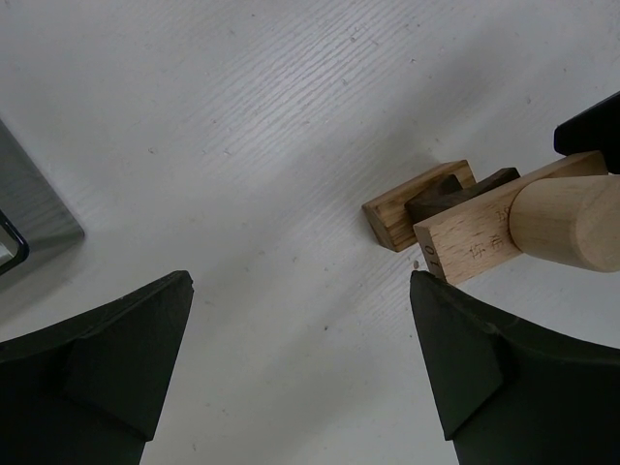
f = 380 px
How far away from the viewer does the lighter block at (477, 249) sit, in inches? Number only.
5.4

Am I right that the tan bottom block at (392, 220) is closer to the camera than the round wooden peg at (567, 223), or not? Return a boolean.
False

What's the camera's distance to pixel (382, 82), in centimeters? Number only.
22.8

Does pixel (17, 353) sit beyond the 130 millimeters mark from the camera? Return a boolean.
False

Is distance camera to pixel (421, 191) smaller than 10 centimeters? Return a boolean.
False

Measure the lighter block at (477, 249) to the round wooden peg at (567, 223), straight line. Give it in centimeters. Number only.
3.2

